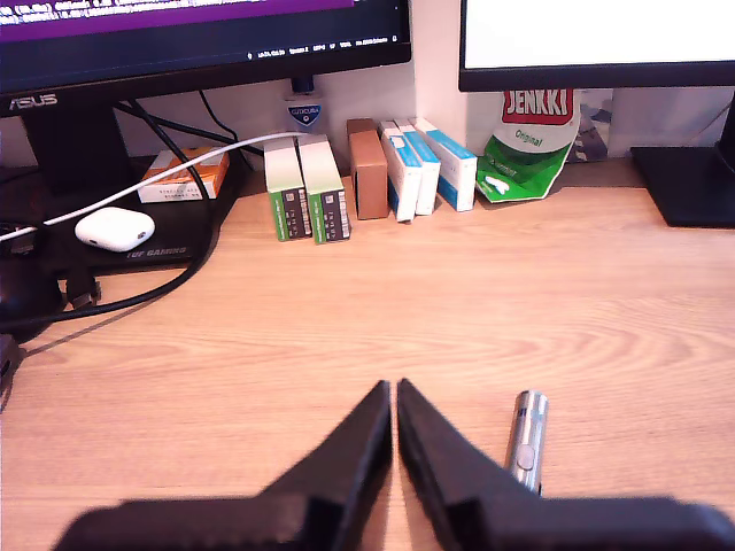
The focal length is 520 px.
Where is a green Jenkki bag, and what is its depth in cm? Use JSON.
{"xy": [527, 155], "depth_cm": 53.0}
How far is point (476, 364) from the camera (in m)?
0.317
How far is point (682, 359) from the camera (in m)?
0.309
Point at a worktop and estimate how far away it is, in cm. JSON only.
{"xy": [459, 300], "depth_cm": 37.4}
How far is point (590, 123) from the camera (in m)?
0.558
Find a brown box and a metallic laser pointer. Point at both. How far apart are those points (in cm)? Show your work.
Brown box: at (368, 172), depth ≈ 46.5 cm
Metallic laser pointer: at (527, 439), depth ≈ 26.0 cm
Gap across the image ≈ 19.7 cm
Depth gap = 46.5 − 26.0 = 20.5 cm
Distance = √(gap across the image² + depth gap²) = √(19.7² + 20.5²) = 28.4 cm
